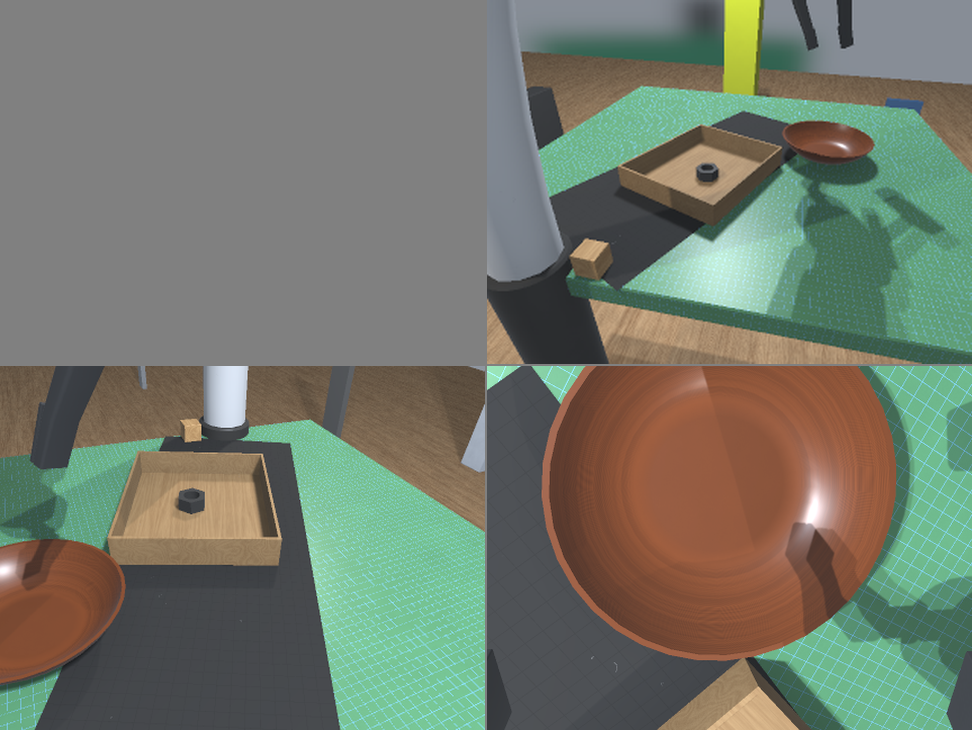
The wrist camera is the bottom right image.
**Question:** Is the gap between the camera and point (841, 568) smaller than 20 centimetres?
**Answer:** no

**Question:** How far is point (841, 568) to point (837, 669)? Give it in cm. Use a full sentence.
**Answer:** Going straight from point (841, 568) to point (837, 669) covers 7.8 centimetres.

**Question:** how about the bowl @ (718, 501), is it farther than 40 centimetres from the camera
**Answer:** no

**Question:** Which one is closer up, point (647, 579) or point (579, 420)? Use a full sentence.
**Answer:** Of point (647, 579) and point (579, 420), nearest the camera position is point (579, 420).

